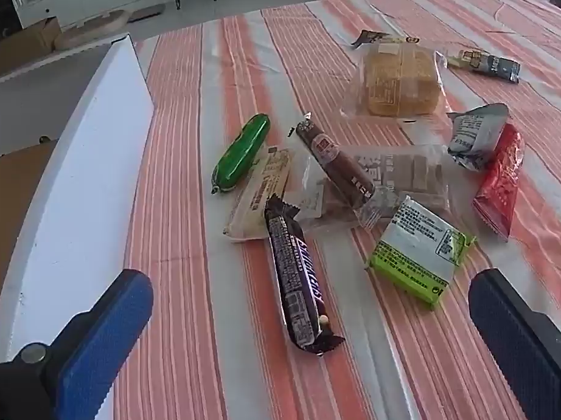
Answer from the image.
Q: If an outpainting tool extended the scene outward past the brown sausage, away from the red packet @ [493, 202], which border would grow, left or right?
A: left
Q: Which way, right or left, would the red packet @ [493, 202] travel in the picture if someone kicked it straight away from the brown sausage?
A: right
